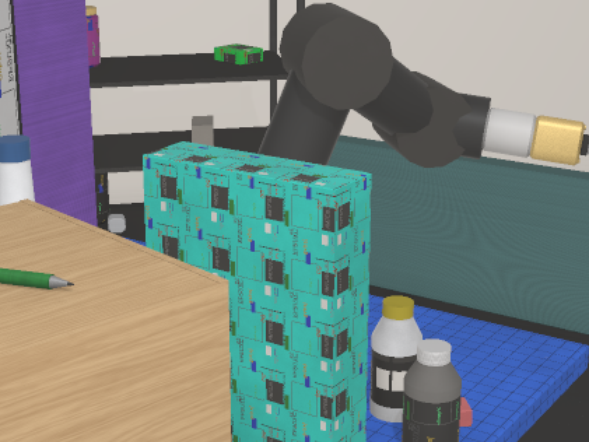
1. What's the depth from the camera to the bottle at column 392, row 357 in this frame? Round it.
Depth: 112cm.
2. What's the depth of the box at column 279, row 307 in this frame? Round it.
Depth: 96cm.
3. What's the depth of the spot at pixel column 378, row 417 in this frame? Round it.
Depth: 115cm.
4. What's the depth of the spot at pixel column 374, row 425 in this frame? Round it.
Depth: 114cm.
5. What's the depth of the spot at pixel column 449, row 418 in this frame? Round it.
Depth: 105cm.
